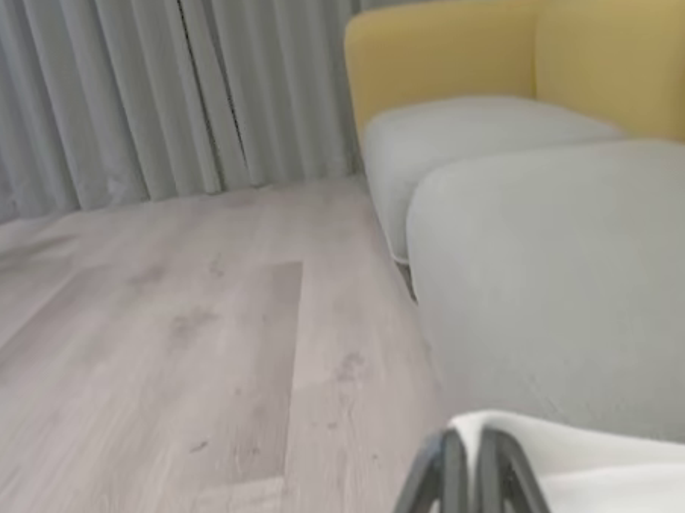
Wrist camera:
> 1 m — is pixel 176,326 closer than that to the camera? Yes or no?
no
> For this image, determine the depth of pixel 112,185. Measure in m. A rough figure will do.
3.6 m
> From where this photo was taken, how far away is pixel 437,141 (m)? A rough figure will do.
1.8 m
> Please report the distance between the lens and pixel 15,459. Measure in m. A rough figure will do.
1.3 m
